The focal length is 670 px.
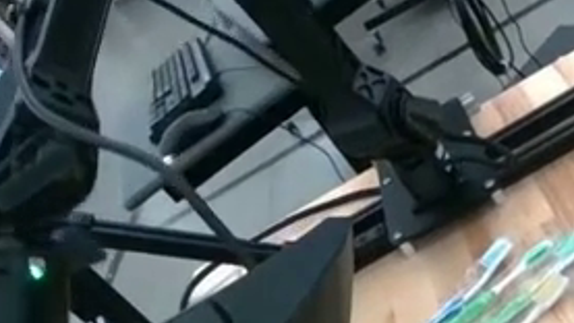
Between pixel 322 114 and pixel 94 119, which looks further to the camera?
pixel 322 114

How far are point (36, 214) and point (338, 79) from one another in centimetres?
30.0

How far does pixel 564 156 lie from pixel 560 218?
88mm

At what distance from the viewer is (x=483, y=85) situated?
259.0 cm

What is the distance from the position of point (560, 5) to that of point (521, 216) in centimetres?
247.8

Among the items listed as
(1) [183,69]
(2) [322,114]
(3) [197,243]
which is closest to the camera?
(2) [322,114]

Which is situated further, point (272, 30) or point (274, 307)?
point (272, 30)

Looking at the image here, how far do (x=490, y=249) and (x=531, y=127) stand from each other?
16.3 centimetres

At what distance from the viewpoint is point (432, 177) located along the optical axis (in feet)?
2.177

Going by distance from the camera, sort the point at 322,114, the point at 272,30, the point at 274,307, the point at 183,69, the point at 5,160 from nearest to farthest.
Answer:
the point at 274,307
the point at 5,160
the point at 272,30
the point at 322,114
the point at 183,69

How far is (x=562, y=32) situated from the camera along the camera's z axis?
209.8cm

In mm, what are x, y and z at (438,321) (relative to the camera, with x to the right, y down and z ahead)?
(132, 139, 576)

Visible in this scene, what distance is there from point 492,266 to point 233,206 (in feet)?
8.325

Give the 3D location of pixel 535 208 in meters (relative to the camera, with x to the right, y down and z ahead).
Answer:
(0.235, 0.045, 0.608)

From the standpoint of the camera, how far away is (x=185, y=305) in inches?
34.68

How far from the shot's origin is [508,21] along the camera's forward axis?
9.656ft

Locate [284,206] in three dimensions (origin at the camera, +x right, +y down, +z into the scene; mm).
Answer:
(5, 178, 2784)

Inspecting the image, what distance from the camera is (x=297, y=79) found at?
0.603m

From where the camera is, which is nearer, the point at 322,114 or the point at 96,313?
the point at 322,114

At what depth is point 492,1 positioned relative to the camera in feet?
10.588

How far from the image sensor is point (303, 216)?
2.830ft

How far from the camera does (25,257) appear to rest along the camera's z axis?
1.237 feet

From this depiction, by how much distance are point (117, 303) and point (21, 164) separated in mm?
410
